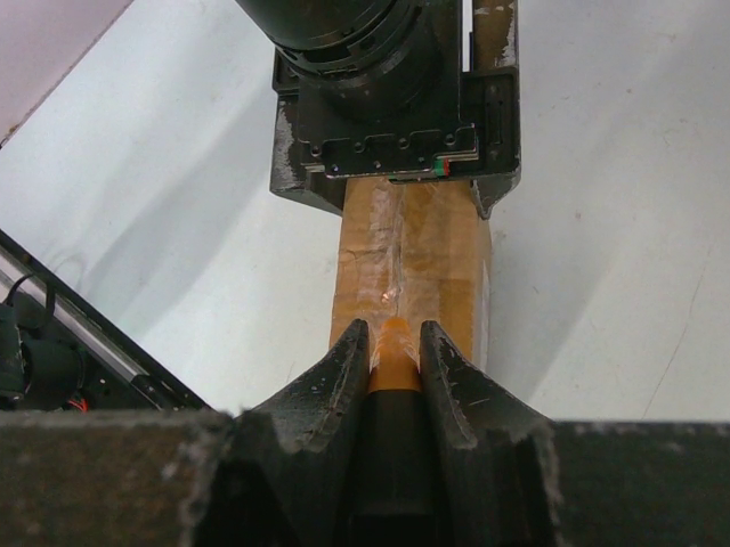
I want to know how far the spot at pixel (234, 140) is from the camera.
The camera is 507 mm from the spot at pixel (234, 140).

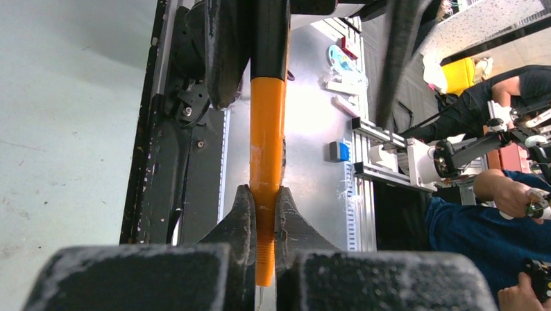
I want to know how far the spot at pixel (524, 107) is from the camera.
The camera is 2039 mm from the spot at pixel (524, 107).

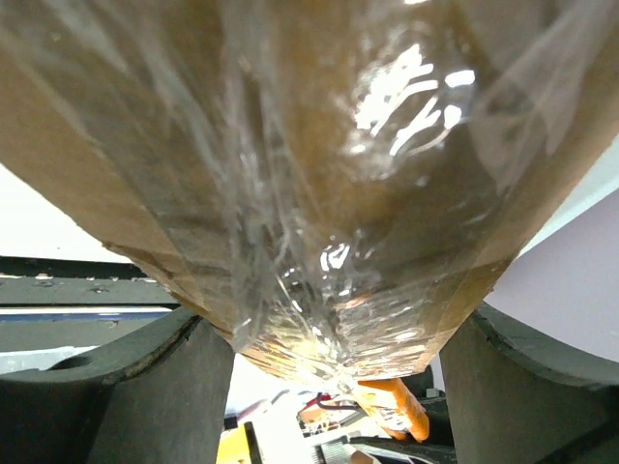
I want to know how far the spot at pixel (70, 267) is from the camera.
The camera is 330 mm from the spot at pixel (70, 267).

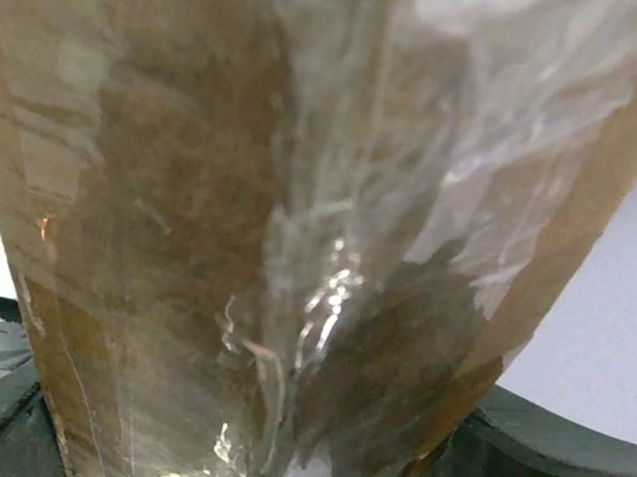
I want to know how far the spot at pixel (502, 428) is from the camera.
The camera is 84 mm from the spot at pixel (502, 428).

